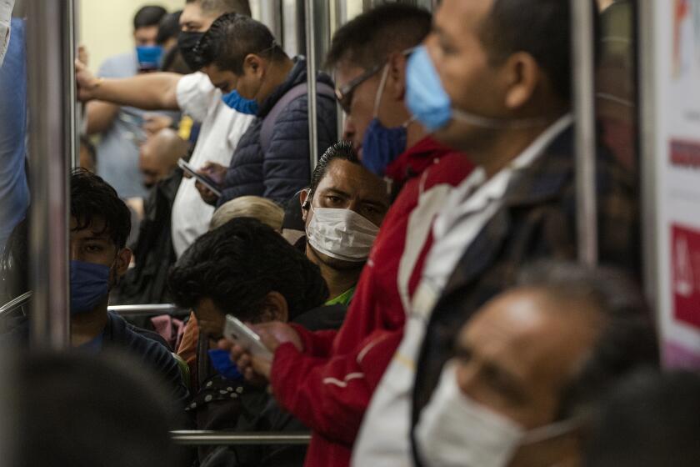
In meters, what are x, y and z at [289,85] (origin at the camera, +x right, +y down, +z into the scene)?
(-0.22, -0.53, 4.96)

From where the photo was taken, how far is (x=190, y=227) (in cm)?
568

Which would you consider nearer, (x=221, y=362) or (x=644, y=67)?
(x=644, y=67)

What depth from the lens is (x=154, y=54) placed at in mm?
7797

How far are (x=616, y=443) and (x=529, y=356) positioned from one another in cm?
20

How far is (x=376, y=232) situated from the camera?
3.78 m

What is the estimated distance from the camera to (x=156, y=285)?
221 inches

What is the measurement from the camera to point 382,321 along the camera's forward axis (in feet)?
8.55

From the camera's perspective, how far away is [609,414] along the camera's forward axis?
1.73 m

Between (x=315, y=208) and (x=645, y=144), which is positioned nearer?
(x=645, y=144)

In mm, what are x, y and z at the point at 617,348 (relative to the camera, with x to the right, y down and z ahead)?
(354, 151, 1839)

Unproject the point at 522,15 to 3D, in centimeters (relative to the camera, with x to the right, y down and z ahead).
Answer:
(27, -34, 219)

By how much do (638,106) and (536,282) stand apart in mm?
361

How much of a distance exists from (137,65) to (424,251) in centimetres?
665

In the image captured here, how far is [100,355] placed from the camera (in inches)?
83.0

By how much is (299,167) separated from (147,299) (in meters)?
1.13

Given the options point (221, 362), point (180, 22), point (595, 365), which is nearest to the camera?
point (595, 365)

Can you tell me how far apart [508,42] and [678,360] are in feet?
1.85

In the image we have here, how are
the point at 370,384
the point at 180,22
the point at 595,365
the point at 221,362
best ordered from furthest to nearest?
the point at 180,22
the point at 221,362
the point at 370,384
the point at 595,365

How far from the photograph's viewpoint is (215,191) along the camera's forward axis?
5.27m

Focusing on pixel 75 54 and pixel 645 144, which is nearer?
pixel 645 144

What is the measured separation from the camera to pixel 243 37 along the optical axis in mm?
5184

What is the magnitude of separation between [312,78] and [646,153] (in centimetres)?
259
